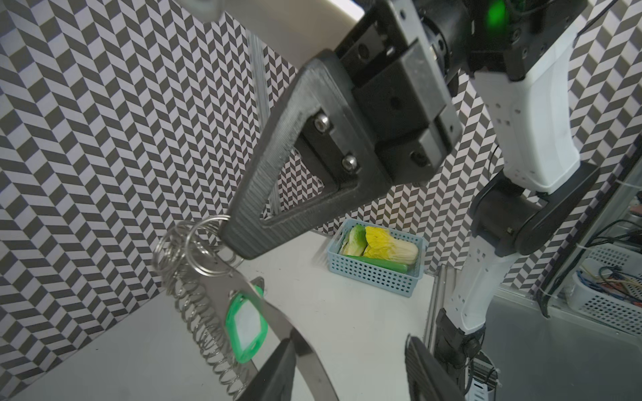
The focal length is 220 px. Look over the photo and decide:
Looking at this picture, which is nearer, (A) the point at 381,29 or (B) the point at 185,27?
(A) the point at 381,29

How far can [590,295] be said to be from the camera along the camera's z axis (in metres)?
0.575

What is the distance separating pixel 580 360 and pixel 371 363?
51.6 centimetres

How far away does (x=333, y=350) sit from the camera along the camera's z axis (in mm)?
528

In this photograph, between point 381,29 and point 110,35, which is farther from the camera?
point 110,35

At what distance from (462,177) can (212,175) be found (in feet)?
2.342

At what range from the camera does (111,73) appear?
418mm

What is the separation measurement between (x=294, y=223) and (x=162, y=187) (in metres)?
0.613

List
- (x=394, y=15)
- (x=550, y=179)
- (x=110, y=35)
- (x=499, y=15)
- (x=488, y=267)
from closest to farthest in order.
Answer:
1. (x=394, y=15)
2. (x=499, y=15)
3. (x=550, y=179)
4. (x=488, y=267)
5. (x=110, y=35)

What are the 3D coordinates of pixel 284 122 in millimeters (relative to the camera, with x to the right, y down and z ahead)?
(-23, -36, 92)

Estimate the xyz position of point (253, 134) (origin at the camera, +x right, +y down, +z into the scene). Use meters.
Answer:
(-0.288, -0.251, 0.739)

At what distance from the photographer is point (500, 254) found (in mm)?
339

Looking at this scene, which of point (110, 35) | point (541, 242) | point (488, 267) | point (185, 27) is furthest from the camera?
point (185, 27)

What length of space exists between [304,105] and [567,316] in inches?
34.87

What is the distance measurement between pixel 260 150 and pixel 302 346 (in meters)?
0.077

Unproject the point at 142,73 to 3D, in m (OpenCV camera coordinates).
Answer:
(-0.400, -0.269, 0.454)

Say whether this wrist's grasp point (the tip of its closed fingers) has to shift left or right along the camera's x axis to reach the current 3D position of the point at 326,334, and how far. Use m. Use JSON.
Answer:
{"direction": "left", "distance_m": 0.036}

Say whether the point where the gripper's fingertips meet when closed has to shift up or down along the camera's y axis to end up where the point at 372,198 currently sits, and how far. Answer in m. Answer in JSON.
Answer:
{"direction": "up", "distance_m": 0.059}

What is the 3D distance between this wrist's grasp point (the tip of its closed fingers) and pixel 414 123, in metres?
0.095

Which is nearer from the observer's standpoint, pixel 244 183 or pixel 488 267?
pixel 244 183

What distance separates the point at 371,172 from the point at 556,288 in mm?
785

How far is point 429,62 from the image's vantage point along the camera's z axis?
0.092 metres

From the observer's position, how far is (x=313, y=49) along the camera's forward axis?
11.5 centimetres

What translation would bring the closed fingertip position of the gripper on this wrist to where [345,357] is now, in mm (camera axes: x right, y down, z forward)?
(8, 255, 422)

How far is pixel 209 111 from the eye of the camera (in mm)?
590

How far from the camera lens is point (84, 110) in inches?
15.94

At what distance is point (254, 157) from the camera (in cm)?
9.2
